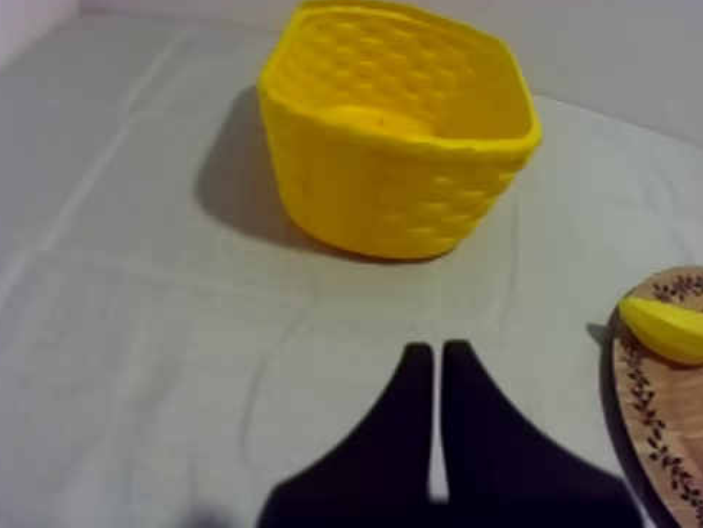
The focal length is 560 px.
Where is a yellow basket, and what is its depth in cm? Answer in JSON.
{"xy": [431, 171], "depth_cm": 35.0}
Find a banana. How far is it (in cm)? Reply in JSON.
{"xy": [690, 336], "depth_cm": 37.9}
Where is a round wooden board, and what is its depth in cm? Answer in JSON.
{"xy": [684, 402], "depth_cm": 37.3}
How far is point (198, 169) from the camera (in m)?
0.442
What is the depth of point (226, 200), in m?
0.423
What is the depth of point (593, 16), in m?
0.650
